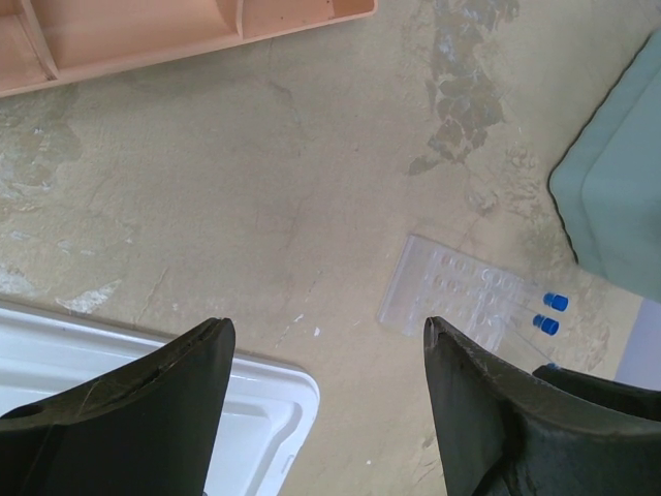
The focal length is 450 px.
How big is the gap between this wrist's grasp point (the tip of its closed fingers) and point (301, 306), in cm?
17.5

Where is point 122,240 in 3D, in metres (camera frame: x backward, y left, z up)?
(-0.244, 0.112, 0.004)

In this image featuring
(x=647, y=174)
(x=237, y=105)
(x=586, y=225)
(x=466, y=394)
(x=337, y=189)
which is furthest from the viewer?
(x=586, y=225)

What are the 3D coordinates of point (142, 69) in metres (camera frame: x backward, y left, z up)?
(-0.227, 0.095, 0.090)

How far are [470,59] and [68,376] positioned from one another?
348 millimetres

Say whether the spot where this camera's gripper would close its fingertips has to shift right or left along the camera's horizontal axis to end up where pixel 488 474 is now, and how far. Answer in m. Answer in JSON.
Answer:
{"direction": "right", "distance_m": 0.030}

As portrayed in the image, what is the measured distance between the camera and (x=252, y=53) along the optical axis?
0.255m

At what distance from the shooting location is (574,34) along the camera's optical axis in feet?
1.348

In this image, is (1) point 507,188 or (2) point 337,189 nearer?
(2) point 337,189

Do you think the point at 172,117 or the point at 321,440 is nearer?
the point at 172,117

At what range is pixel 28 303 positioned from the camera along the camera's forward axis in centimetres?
22.8

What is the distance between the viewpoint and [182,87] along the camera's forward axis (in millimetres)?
240

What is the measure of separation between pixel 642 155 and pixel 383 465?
37.3cm

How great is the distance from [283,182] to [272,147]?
0.024 meters

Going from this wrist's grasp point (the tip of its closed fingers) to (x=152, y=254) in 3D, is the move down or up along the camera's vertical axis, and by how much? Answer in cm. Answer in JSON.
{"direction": "up", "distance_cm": 2.3}

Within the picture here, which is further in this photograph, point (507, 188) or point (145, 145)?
point (507, 188)

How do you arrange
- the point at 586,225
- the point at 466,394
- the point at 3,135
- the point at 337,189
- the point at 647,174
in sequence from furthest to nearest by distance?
the point at 586,225 > the point at 647,174 > the point at 337,189 > the point at 3,135 > the point at 466,394

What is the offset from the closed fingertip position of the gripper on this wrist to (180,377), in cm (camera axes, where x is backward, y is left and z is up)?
(4.7, 3.3, -0.3)

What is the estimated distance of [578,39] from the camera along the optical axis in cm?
41.6

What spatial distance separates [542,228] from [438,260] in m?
0.160

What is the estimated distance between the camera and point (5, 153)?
0.207 metres

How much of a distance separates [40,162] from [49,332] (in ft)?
0.274

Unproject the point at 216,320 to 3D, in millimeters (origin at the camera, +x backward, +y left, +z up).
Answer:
(-136, 34, -22)

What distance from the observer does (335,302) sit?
1.107 feet

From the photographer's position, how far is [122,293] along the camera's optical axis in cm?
25.2

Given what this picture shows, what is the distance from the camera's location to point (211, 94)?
9.80 inches

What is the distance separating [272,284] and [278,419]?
101 mm
